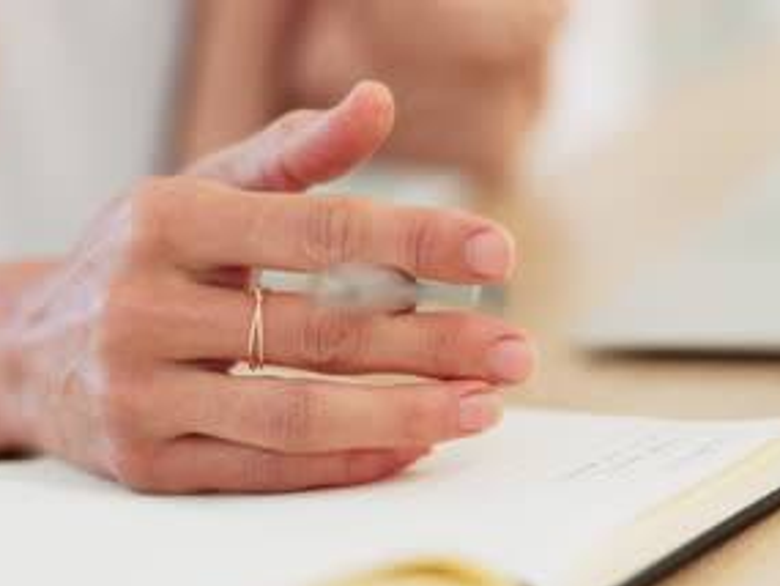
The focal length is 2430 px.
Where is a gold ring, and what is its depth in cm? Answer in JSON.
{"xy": [255, 332], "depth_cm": 54.3}
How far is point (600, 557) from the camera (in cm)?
47.6
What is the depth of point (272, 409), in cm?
53.5
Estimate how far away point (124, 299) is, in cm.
54.5
